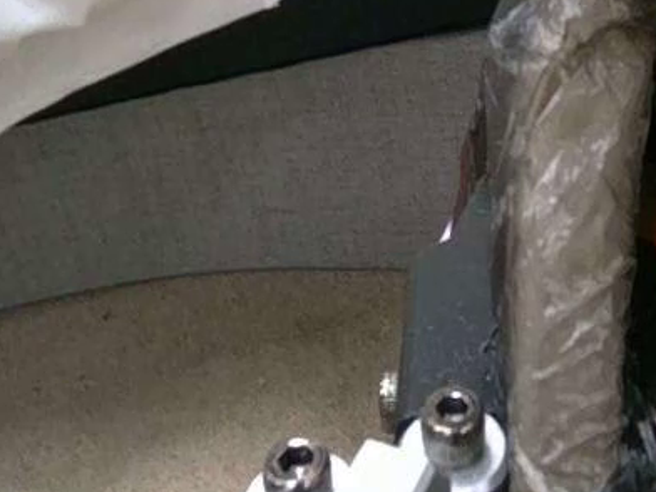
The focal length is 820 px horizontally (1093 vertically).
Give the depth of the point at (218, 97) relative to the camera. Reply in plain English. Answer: The point at (218, 97) appears at a camera distance of 66.1 cm.
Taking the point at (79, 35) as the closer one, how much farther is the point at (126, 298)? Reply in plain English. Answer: In this image, the point at (126, 298) is behind the point at (79, 35) by roughly 24.5 cm.
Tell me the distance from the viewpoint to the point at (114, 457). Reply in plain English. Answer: Along the camera's viewing axis, the point at (114, 457) is 64.9 cm out.
